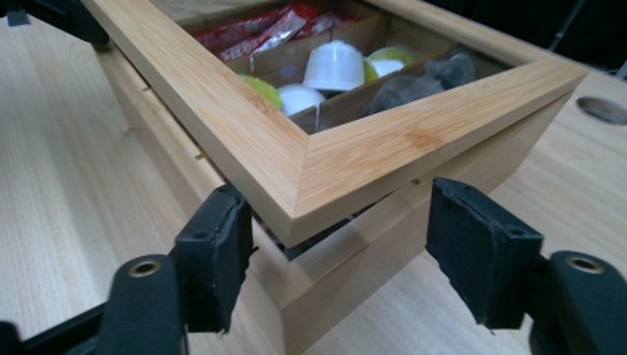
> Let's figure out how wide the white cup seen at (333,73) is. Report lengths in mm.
roughly 39mm
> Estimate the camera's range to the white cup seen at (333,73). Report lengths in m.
The white cup seen at (333,73) sits about 0.220m away.
